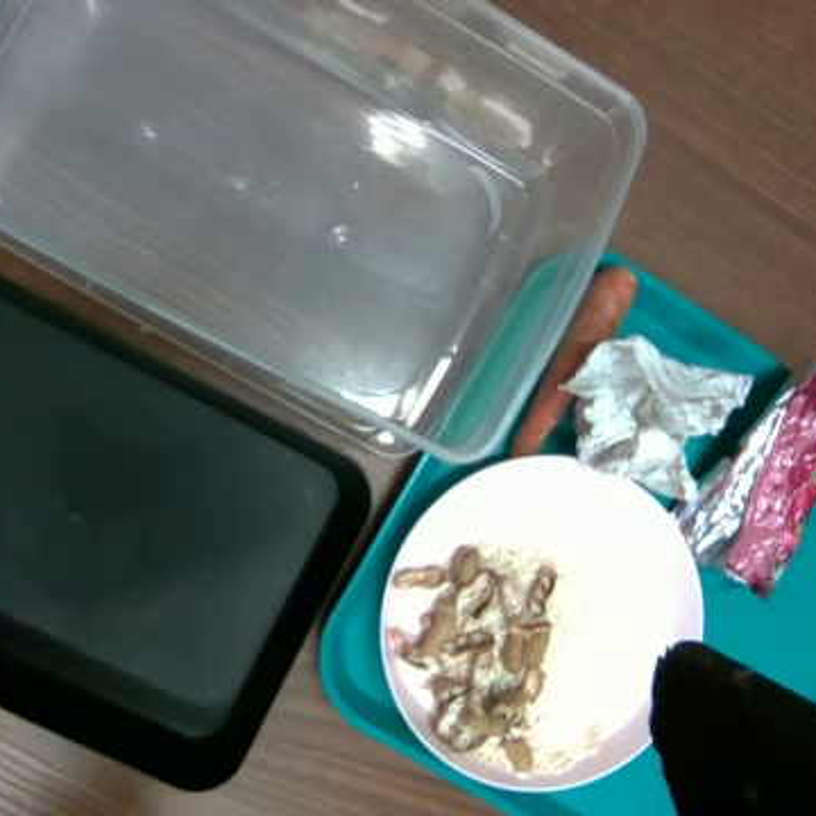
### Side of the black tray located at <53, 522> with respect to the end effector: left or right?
left

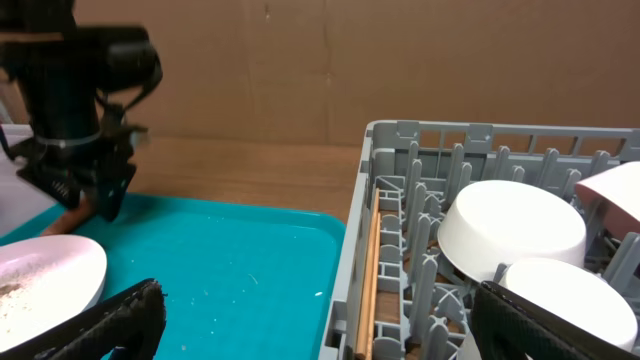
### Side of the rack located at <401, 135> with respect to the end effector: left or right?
right

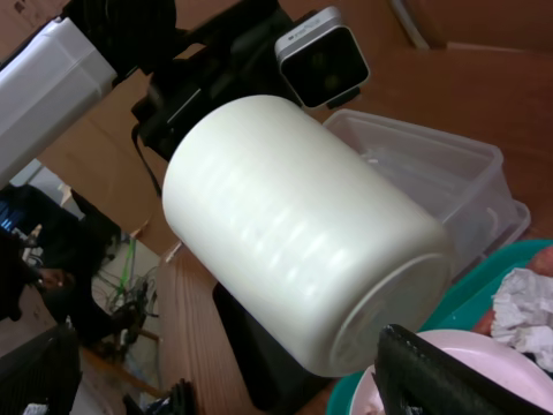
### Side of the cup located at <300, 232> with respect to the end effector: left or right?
right

